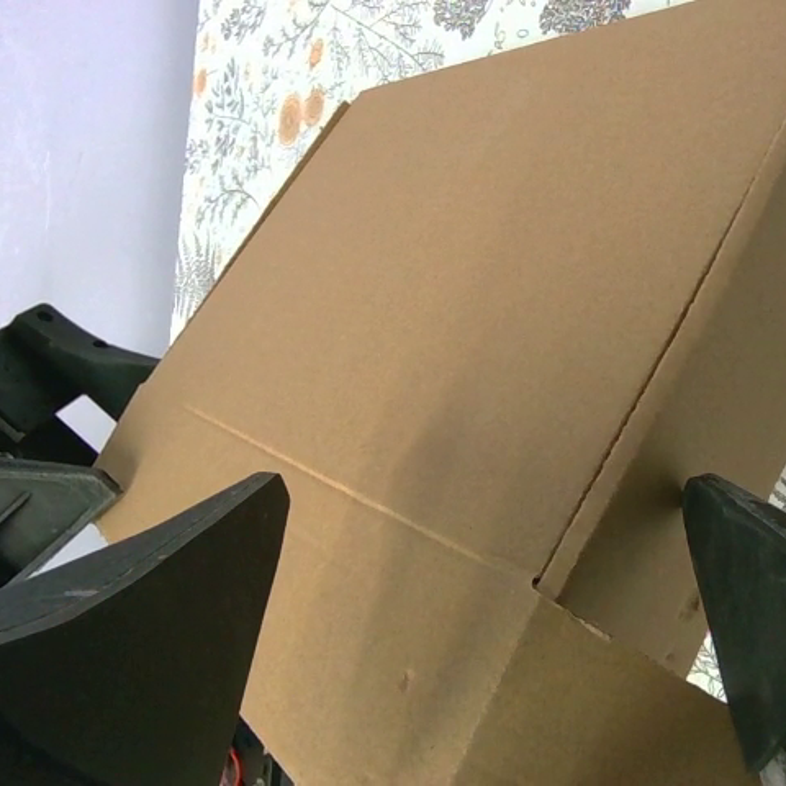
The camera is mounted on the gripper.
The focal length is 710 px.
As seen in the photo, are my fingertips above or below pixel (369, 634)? Above.
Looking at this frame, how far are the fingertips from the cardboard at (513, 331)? About 4.0 centimetres.
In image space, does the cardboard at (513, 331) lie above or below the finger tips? Above.
